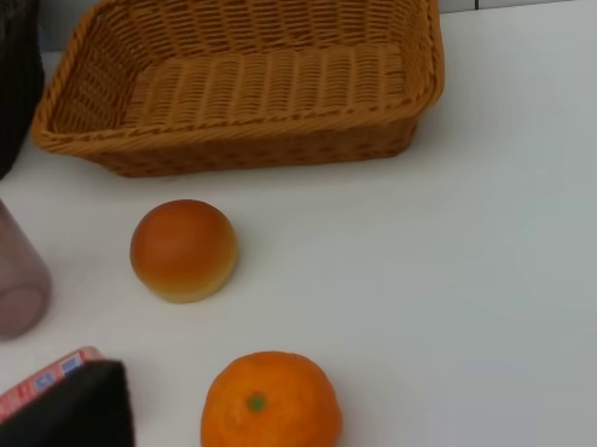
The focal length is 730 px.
the red-orange peach-like fruit at 183,251 breadth: 2.6 inches.
camera range to the red-orange peach-like fruit at 183,251: 17.7 inches.
the light orange-tan wicker basket at 238,145 vs the orange at 271,423 nearer: The orange.
